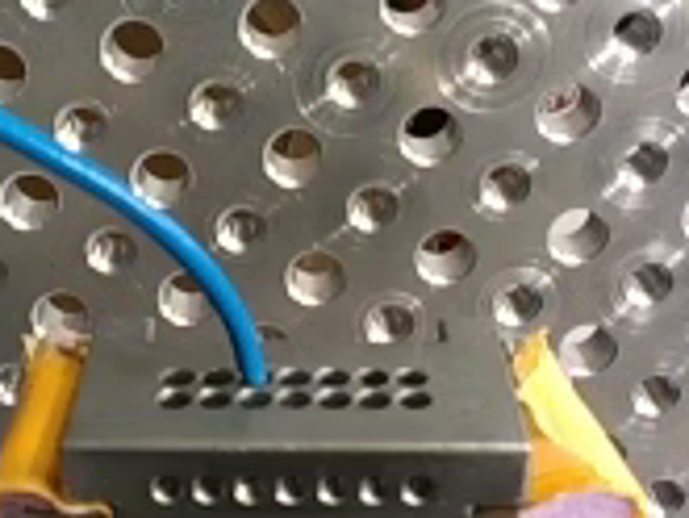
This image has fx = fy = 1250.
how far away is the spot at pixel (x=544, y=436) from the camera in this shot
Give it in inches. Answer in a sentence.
The estimated depth of the spot at pixel (x=544, y=436) from the camera is 4.7 in.
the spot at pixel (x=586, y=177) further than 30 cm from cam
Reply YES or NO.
NO
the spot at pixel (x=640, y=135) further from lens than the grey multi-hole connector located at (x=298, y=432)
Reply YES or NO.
YES
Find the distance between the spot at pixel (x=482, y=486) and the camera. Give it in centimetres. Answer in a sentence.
The spot at pixel (x=482, y=486) sits 11.2 cm from the camera.
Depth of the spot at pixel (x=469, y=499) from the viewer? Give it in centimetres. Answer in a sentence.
The spot at pixel (x=469, y=499) appears at a camera distance of 11.2 cm.
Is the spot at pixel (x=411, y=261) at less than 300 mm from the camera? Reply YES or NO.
YES
